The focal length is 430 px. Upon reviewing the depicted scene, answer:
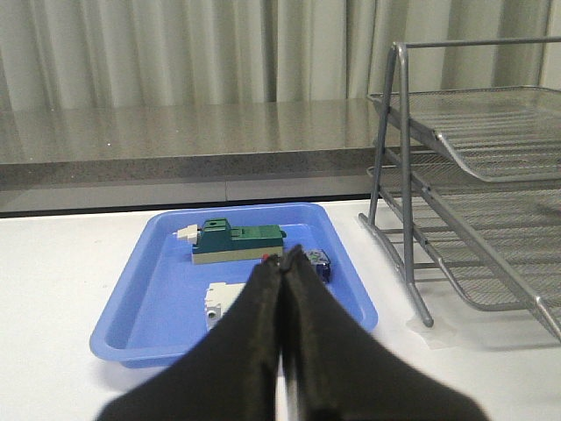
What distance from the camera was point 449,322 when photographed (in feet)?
1.438

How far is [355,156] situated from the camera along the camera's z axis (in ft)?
2.423

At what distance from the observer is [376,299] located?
48.1 cm

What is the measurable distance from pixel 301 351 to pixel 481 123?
1.906 ft

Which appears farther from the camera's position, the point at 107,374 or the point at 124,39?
the point at 124,39

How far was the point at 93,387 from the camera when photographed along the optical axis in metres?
0.373

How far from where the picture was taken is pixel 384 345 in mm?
411

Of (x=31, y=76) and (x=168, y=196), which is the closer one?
(x=168, y=196)

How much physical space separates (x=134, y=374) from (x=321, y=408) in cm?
37.5

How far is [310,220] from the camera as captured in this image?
2.145ft

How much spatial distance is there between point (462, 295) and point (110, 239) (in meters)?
0.494

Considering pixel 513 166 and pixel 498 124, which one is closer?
pixel 513 166

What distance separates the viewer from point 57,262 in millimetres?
586

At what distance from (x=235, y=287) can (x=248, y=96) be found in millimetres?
933

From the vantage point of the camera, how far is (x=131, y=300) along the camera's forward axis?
18.04 inches

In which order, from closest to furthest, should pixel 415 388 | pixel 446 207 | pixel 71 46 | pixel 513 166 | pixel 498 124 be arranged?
pixel 415 388 → pixel 446 207 → pixel 513 166 → pixel 498 124 → pixel 71 46

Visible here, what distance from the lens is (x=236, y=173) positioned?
29.07 inches

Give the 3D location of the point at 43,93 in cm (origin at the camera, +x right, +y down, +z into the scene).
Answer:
(-68.9, -28.3, 125.7)

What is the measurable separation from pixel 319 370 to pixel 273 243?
500 mm

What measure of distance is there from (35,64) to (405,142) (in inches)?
45.96

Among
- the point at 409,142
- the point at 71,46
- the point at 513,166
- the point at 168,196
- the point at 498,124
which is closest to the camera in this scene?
the point at 513,166

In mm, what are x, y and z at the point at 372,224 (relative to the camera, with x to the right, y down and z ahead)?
(132, 48, 622)

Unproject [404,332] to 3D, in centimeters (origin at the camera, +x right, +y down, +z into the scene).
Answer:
(12.2, 14.0, 42.6)
